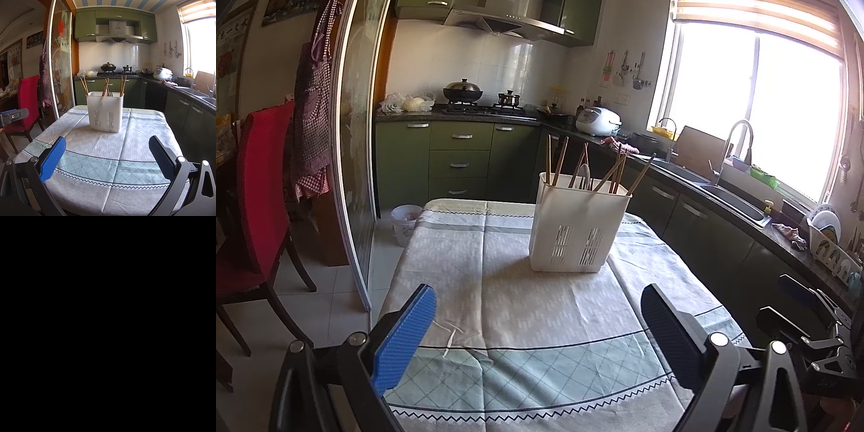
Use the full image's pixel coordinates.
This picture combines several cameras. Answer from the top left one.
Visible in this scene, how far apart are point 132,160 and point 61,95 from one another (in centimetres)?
124.5

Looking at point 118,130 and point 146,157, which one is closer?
point 146,157

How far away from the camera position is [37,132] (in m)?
1.496

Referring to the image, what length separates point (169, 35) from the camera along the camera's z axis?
52.24 inches

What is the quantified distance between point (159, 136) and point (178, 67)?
1.639m

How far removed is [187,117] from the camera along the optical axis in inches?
29.04

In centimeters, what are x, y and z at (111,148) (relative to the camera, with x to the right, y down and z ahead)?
(1.4, 14.2, 34.3)

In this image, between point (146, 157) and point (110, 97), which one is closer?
point (146, 157)

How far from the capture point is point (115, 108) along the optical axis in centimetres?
37.8

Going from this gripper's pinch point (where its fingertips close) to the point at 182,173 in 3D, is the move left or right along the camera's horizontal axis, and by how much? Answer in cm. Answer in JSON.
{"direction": "right", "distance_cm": 5.5}

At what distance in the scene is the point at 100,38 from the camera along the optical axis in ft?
5.758

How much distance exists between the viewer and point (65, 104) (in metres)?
1.414

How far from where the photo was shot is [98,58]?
2.178 meters

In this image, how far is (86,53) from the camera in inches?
83.14

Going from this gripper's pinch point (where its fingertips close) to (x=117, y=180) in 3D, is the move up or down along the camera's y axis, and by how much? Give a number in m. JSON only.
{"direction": "down", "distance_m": 0.154}

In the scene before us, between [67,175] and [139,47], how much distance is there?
2689mm

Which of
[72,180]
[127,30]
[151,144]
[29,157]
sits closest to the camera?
[151,144]

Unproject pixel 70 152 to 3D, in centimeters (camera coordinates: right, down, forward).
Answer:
(-13.0, 15.7, 31.6)

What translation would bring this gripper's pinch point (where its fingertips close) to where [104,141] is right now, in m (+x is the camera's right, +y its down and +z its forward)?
(-0.011, 0.089, 0.248)

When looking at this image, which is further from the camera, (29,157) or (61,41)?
(61,41)

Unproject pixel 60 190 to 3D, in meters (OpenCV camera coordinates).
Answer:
(-0.124, 0.214, 0.181)

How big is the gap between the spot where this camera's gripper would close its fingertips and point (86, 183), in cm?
18.9

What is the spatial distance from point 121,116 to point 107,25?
2448 mm

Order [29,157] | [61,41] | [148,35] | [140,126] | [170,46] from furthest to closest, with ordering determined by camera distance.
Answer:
[148,35], [170,46], [61,41], [140,126], [29,157]

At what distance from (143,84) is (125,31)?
1.205m

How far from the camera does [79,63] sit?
7.150 ft

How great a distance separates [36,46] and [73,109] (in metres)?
2.632
